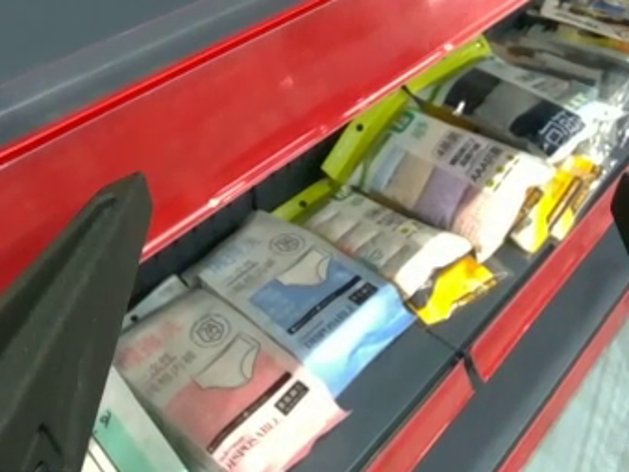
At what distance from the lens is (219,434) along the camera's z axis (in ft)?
1.658

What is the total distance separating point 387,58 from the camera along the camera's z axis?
212 mm

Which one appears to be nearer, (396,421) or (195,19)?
(195,19)

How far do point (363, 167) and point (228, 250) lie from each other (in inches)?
7.79

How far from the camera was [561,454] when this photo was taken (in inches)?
40.64

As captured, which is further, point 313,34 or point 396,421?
point 396,421

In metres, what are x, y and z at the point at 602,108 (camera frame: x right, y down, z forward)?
(0.339, -0.150, 0.705)

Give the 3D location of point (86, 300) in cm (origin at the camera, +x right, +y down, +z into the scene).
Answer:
(-3.6, 1.0, 9.8)

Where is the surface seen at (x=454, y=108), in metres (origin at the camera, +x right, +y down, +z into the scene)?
(0.168, -0.153, 0.729)

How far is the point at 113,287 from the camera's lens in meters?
0.110

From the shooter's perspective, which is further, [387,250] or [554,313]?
[554,313]

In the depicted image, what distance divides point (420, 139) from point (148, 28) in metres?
0.580

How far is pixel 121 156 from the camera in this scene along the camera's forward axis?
156 millimetres

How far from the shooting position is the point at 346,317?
1.880 feet

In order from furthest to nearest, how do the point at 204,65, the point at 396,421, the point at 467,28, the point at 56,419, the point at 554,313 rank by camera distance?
the point at 554,313
the point at 396,421
the point at 467,28
the point at 204,65
the point at 56,419

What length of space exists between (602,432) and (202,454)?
831 millimetres

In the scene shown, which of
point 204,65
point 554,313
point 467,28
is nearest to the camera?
point 204,65

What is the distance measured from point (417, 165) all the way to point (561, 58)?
1.089ft

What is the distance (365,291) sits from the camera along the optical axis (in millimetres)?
595

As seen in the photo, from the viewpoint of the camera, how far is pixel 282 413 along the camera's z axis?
1.707 feet

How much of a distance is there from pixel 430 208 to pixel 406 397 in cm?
21.5

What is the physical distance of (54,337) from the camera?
8.7 centimetres

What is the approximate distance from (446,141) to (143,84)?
0.581m
